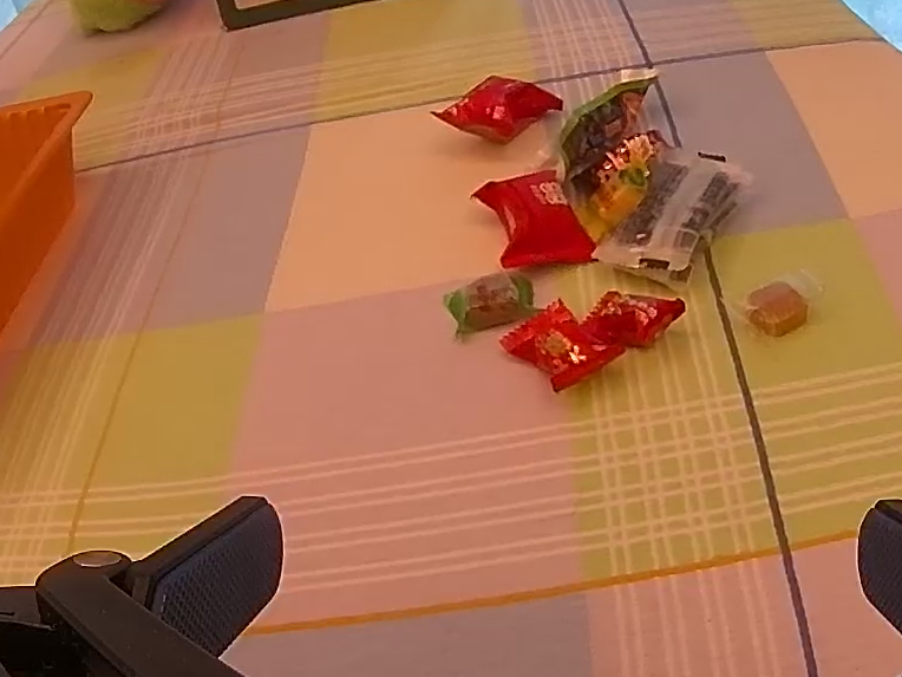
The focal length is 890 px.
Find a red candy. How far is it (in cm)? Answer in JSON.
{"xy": [543, 227], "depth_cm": 42.5}
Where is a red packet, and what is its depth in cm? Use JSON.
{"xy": [556, 344], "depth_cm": 36.8}
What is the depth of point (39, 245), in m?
0.465
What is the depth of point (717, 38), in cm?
58.2
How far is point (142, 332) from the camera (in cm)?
42.3
